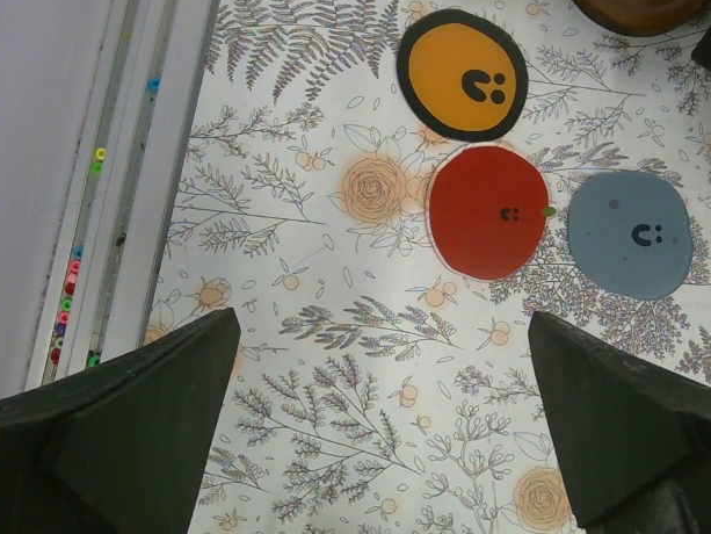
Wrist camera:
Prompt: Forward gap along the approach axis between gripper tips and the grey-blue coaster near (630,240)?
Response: 14 cm

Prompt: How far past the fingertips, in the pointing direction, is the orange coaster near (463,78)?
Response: 22 cm

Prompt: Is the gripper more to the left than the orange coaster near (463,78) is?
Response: yes

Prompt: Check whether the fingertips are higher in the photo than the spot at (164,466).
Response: yes

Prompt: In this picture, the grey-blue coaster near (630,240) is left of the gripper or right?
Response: right

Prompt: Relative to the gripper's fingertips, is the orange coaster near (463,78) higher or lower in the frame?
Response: higher

